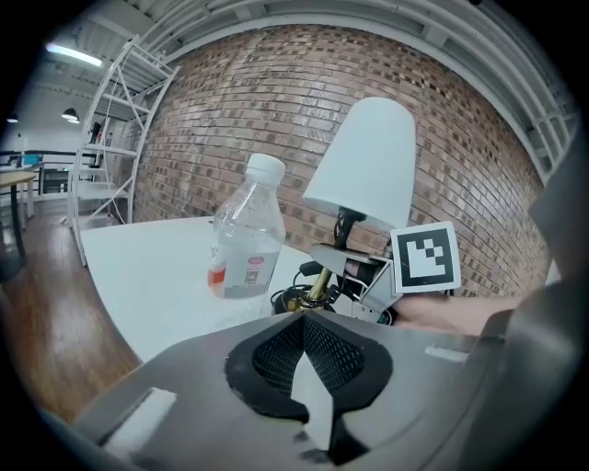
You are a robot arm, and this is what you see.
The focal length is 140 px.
Query: Camera distance of the surface at (408, 269)? Answer in metres. Format: JSON
Result: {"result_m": 0.105}
Query: If you measured straight from the surface at (408, 269) to the surface at (281, 192) with a ruler, what would you get? Answer in metres. Format: JSON
Result: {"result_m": 0.584}
Query: does the surface at (281, 192) sit further than 0.9 m away from the lens
Format: JSON
Result: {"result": false}
Query: Is it the case that the surface at (257, 256) is closer to the camera than the surface at (387, 334)? Format: JSON
Result: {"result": false}
Query: How far into the scene is the surface at (202, 282), counting from the camera? Answer in metres. Format: JSON
Result: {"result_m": 0.241}
Query: Ranking the surface at (202, 312) and the surface at (318, 220) by distance from the camera, which comes out farther? Format: JSON
Result: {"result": "surface at (318, 220)"}
Query: Taking depth into account, what's the distance between the surface at (387, 334) and the surface at (257, 256)? Answer in metres. Format: JSON
Result: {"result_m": 0.107}
